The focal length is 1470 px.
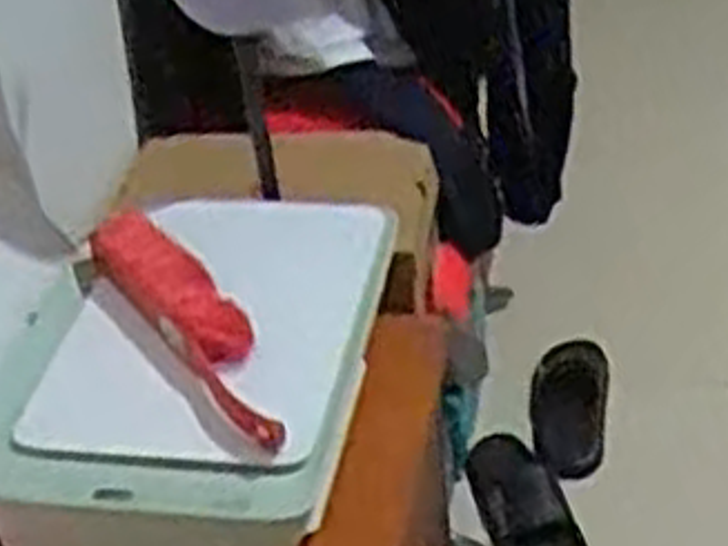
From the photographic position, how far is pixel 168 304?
1296 millimetres

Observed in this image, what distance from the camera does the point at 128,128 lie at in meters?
1.625

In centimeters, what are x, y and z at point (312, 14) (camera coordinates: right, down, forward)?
(-5.6, -27.9, 158.4)

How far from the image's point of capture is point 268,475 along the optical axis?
1.138 m

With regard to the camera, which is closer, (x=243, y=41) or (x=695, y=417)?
(x=243, y=41)

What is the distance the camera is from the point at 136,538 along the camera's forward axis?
114.4 centimetres

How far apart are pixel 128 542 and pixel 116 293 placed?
0.253 metres

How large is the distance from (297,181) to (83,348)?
39.3 cm

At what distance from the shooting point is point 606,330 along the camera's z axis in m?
2.116

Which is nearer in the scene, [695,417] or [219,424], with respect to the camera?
[219,424]

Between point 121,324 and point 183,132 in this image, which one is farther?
point 183,132

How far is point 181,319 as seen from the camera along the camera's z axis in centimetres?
127.8

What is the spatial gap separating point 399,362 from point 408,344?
0.022 m

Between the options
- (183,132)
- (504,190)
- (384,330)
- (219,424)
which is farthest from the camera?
(504,190)

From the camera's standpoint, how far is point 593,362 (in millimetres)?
2073

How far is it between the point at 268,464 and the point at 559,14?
0.889 m

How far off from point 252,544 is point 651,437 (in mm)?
986

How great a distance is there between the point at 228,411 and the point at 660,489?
916 millimetres

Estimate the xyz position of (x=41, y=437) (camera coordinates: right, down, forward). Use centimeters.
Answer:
(-25.8, 13.1, 120.3)

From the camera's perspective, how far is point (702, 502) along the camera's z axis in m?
1.929

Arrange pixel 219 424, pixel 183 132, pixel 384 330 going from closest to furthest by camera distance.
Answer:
pixel 219 424 < pixel 384 330 < pixel 183 132

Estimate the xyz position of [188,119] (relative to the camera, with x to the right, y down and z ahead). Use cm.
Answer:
(-20.0, -17.5, 167.6)

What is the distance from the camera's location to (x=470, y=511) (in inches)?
75.61
